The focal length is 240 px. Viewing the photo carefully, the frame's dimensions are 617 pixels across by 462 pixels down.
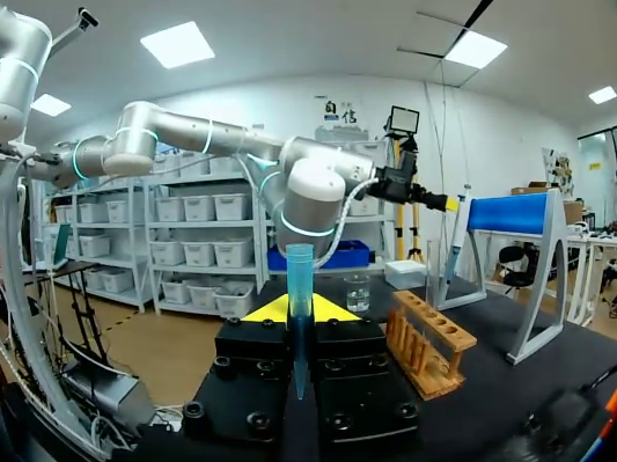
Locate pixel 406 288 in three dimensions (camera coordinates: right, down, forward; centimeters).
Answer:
(31.0, 18.8, 71.7)

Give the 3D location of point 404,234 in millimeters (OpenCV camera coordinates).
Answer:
(1052, 52, 2541)

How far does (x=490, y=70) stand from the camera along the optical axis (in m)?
1.88

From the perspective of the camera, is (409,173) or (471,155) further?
(471,155)

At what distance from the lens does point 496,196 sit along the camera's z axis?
256.5 cm

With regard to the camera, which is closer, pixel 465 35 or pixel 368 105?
pixel 465 35

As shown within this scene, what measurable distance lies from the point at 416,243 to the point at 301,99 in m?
1.98

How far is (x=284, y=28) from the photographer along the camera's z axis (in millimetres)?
1594

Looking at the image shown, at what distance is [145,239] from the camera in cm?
251.9

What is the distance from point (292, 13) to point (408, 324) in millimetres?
2192

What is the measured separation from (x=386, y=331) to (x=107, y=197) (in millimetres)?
3566

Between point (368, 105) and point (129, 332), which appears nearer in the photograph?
point (129, 332)

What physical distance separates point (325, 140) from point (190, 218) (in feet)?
5.29

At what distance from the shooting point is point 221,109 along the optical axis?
8.144ft

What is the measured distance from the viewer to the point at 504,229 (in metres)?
0.36

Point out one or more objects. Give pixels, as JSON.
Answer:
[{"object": "blue tube", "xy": [298, 273]}]

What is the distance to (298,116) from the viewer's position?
2493 mm

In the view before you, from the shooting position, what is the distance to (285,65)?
2.22 m
